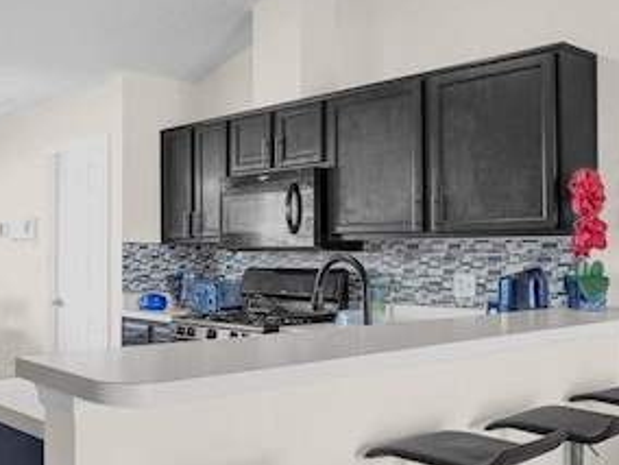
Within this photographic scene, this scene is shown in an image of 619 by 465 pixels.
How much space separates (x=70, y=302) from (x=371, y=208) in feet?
9.19

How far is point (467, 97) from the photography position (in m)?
3.32

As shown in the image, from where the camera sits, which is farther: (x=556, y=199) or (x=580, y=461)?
(x=556, y=199)

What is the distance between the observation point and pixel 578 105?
319 cm

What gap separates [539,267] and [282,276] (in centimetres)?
160

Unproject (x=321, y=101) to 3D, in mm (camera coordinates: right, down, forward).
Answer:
(47, -669, 3963)

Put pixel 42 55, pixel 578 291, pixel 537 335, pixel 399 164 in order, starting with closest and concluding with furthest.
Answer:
pixel 537 335 < pixel 578 291 < pixel 399 164 < pixel 42 55

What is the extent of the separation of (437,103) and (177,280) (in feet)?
7.91

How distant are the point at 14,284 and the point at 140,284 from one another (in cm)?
160

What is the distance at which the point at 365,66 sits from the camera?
419 cm

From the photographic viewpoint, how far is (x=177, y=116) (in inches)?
206

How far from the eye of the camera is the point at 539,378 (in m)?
2.62

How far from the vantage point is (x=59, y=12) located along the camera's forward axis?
406 cm

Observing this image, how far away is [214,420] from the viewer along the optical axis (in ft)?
5.16

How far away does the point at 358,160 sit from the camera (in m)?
3.78

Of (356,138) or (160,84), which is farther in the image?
(160,84)

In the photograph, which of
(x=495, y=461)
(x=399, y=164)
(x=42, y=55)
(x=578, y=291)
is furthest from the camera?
(x=42, y=55)

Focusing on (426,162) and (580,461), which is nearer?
(580,461)

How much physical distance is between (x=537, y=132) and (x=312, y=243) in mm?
1297

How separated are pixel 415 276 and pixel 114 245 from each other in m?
2.12

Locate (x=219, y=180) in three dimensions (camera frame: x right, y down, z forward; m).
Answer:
(-0.57, -0.32, 4.61)

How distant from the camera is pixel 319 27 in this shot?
4225mm

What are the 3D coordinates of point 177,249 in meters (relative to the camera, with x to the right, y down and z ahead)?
(-0.93, 0.12, 5.18)
